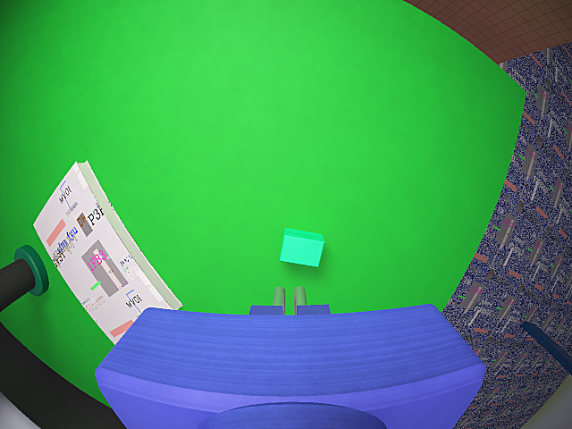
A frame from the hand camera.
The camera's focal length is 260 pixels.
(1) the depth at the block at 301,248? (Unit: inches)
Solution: 9.3in.
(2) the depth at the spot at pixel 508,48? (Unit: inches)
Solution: 9.0in.
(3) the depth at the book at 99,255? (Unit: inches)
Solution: 9.8in.
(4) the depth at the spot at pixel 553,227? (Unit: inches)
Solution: 34.5in.
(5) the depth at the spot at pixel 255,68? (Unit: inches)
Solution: 8.7in.
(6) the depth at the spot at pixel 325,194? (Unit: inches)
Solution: 9.8in.
